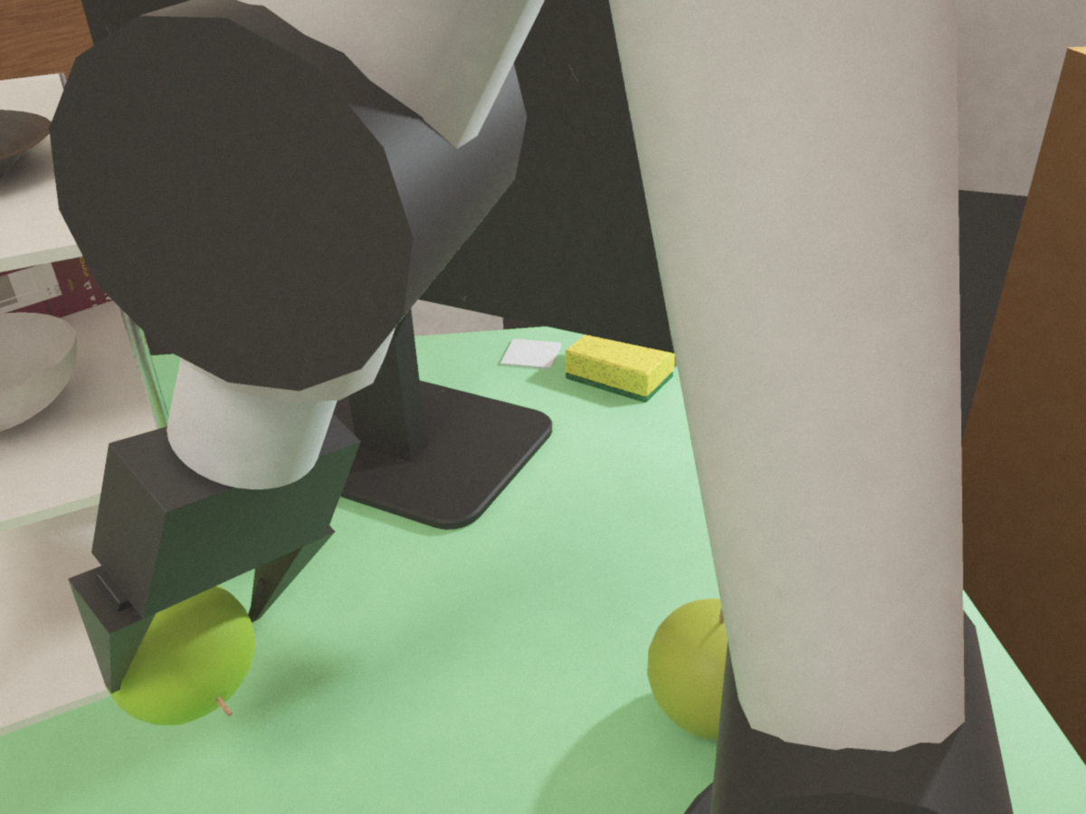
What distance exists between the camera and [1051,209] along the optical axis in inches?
36.06

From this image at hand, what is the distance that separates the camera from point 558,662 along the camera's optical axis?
1.895 feet

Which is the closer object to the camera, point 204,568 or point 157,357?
point 204,568

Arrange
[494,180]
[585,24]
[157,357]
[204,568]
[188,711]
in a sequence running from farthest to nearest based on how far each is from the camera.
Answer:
[157,357]
[585,24]
[188,711]
[204,568]
[494,180]

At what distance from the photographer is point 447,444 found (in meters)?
0.768

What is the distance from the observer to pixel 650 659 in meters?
0.518

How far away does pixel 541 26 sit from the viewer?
0.538m

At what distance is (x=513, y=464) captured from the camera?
741 millimetres

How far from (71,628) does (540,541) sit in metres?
0.324

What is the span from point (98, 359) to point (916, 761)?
0.561 metres

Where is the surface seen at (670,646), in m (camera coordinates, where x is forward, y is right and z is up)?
(0.505, 0.071, -0.133)

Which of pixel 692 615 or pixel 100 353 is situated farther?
pixel 100 353

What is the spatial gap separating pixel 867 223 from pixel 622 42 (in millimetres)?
76

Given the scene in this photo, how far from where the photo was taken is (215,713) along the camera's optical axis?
0.552m

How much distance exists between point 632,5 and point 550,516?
519mm

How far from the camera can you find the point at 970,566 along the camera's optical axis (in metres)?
1.125

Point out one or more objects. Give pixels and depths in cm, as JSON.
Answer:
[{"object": "sponge", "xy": [618, 367], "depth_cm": 82.9}]

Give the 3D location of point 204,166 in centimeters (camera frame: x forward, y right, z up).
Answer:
(24.0, -8.9, 6.3)
